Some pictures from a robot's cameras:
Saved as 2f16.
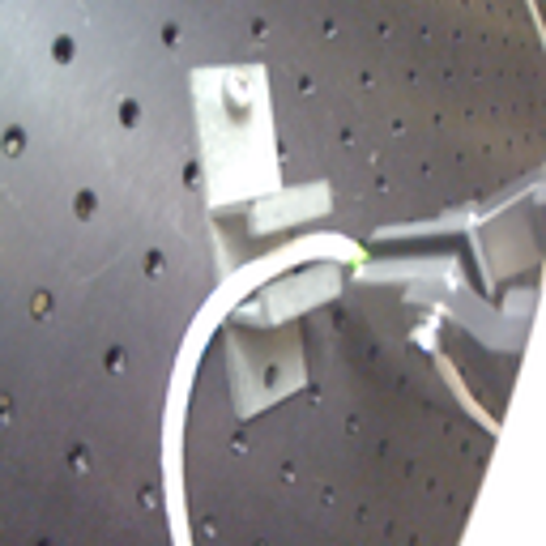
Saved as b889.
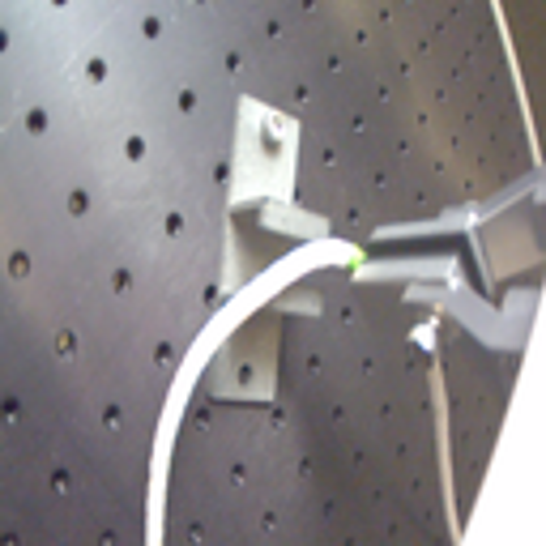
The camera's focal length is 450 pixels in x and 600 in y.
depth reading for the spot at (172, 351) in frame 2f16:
14 cm
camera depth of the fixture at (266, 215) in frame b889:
15 cm
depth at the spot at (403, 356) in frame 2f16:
20 cm
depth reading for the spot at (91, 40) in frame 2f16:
12 cm
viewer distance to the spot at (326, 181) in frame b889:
20 cm
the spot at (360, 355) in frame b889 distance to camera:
22 cm
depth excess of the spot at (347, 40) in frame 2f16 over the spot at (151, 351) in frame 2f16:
5 cm
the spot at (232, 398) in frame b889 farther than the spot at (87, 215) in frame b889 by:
3 cm
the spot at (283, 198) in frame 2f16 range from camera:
13 cm
